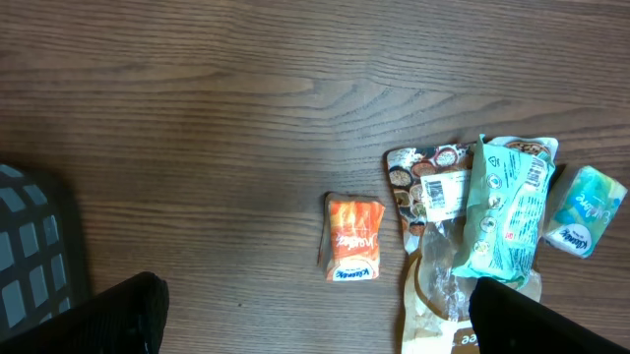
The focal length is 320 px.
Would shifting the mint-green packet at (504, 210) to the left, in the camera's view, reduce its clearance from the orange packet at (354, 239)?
yes

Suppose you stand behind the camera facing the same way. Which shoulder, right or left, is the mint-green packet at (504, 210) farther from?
left

